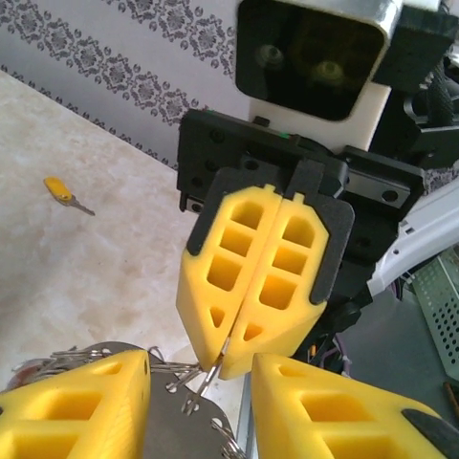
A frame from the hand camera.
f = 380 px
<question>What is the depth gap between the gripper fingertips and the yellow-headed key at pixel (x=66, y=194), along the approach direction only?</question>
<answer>0.400 meters</answer>
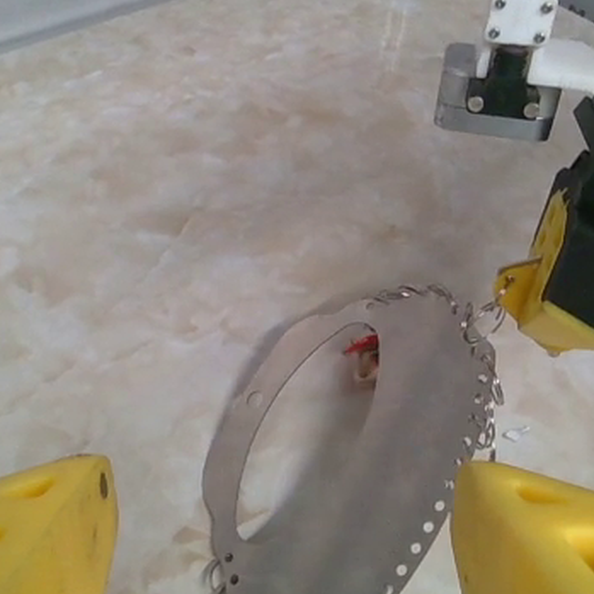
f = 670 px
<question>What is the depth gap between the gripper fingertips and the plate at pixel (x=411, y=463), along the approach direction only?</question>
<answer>0.151 meters</answer>
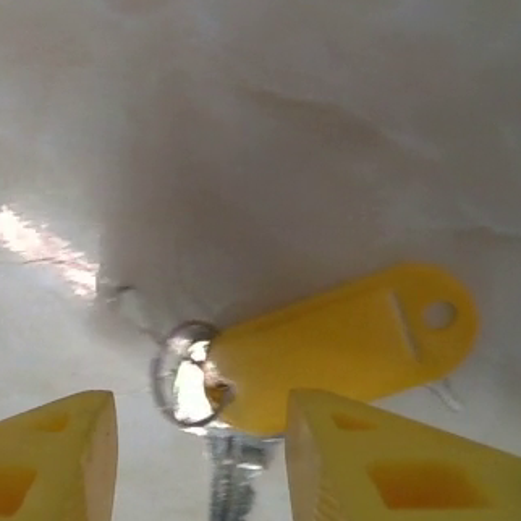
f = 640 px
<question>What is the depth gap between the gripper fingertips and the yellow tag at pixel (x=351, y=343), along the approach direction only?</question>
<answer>0.018 meters</answer>
